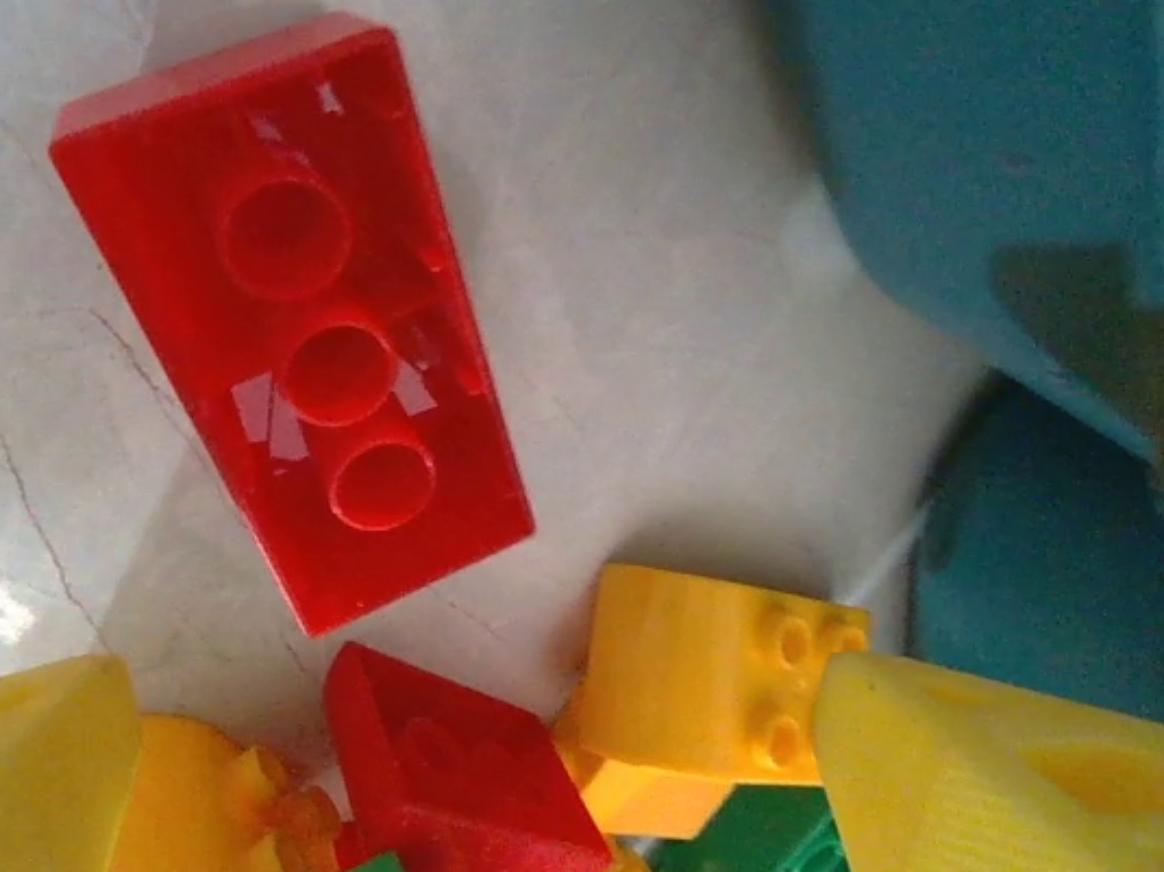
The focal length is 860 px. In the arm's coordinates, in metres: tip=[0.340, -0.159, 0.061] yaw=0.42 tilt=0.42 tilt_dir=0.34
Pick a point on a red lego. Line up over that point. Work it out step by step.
Red lego: pixel (251, 183)
Going straight down, the gripper lands at: (417, 599)
Gap right in the image: about -0.014 m
Gap up in the image: about 0.054 m
Image right, in the arm's axes = (cos(yaw), sin(yaw)) = (cos(0.42), sin(0.42)) = (0.913, 0.408)
Image up, in the arm's axes = (-sin(yaw), cos(yaw)) = (-0.408, 0.913)
Move = gap right * image right + gap up * image up = -0.014 * (0.913, 0.408) + 0.054 * (-0.408, 0.913) = (-0.035, 0.044) m
Target = tip + move = (0.340, -0.159) + (-0.035, 0.044) = (0.305, -0.115) m
Length of the move = sqrt((-0.035)^2 + 0.044^2) = 0.056 m
Lined up to begin with (within 0.02 m)? 0.056 >= 0.02, so no
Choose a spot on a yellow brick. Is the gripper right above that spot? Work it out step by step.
Yellow brick: pixel (706, 668)
Going straight down, the gripper lands at: (417, 599)
Gap right in the image: about 0.049 m
Gap up in the image: about -0.033 m
Image right, in the arm's axes = (cos(yaw), sin(yaw)) = (cos(0.42), sin(0.42)) = (0.913, 0.408)
Image up, in the arm's axes = (-sin(yaw), cos(yaw)) = (-0.408, 0.913)
Move = gap right * image right + gap up * image up = 0.049 * (0.913, 0.408) + (-0.033) * (-0.408, 0.913) = (0.058, -0.010) m
Target = tip + move = (0.340, -0.159) + (0.058, -0.010) = (0.398, -0.169) m
Length of the move = sqrt(0.058^2 + (-0.010)^2) = 0.059 m
Lined up (within 0.02 m)? 0.059 >= 0.02, so no
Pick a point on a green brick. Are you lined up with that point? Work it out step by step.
Green brick: pixel (773, 842)
Going straight down, the gripper lands at: (417, 599)
Gap right in the image: about 0.077 m
Gap up in the image: about -0.098 m
Image right, in the arm's axes = (cos(yaw), sin(yaw)) = (cos(0.42), sin(0.42)) = (0.913, 0.408)
Image up, in the arm's axes = (-sin(yaw), cos(yaw)) = (-0.408, 0.913)
Move = gap right * image right + gap up * image up = 0.077 * (0.913, 0.408) + (-0.098) * (-0.408, 0.913) = (0.110, -0.058) m
Target = tip + move = (0.340, -0.159) + (0.110, -0.058) = (0.450, -0.217) m
Length of the move = sqrt(0.110^2 + (-0.058)^2) = 0.124 m
Lined up (within 0.02 m)? 0.124 >= 0.02, so no
